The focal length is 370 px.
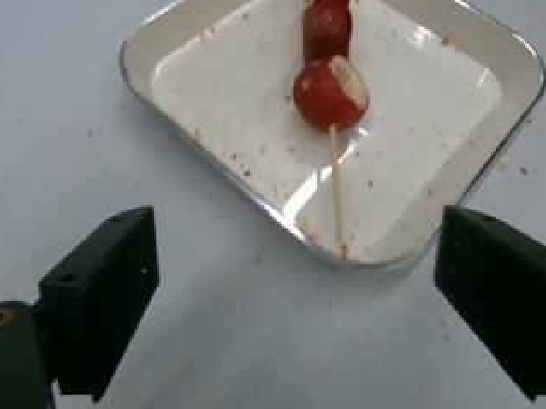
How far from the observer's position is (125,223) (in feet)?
0.276

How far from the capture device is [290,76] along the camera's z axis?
178mm

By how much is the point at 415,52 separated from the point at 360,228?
0.105m

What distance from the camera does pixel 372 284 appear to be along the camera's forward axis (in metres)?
0.142

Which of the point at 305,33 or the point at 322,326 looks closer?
the point at 322,326

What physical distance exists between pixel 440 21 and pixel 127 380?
21.7cm

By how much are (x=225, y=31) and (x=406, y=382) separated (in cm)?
17.4

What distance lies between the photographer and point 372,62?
0.611ft

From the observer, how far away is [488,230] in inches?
3.23

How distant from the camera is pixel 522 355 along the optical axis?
74 millimetres

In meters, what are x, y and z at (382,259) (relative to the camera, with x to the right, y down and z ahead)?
(0.041, 0.021, 0.141)

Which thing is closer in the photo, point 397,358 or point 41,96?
point 397,358

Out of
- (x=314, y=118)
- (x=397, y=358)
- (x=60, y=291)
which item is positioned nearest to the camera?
(x=60, y=291)

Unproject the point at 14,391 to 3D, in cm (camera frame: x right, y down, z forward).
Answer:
(-3.3, 2.4, 4.5)

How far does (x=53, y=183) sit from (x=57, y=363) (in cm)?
10.4

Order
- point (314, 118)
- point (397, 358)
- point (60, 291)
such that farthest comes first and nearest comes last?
point (314, 118) → point (397, 358) → point (60, 291)

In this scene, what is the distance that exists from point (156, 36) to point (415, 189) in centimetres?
13.4

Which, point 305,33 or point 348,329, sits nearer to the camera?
point 348,329

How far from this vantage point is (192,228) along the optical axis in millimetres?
144

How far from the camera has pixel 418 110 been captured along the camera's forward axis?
176 mm

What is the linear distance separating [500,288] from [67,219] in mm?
142

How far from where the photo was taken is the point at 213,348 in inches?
5.00

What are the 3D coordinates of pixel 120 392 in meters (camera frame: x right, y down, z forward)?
(-0.050, 0.062, 0.119)
